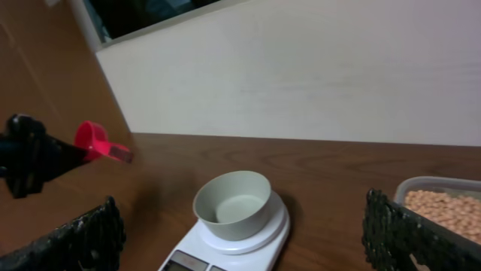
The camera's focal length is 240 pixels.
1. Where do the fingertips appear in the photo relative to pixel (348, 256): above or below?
above
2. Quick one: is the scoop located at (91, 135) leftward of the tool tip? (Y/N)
Y
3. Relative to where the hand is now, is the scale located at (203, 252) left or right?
left
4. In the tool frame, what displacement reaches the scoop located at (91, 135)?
left: 9.6 inches / down: 3.8 inches / forward: 11.3 inches
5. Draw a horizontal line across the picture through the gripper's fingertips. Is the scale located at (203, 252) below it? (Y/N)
Y
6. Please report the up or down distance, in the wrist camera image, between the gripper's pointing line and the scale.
down: 9.5 inches
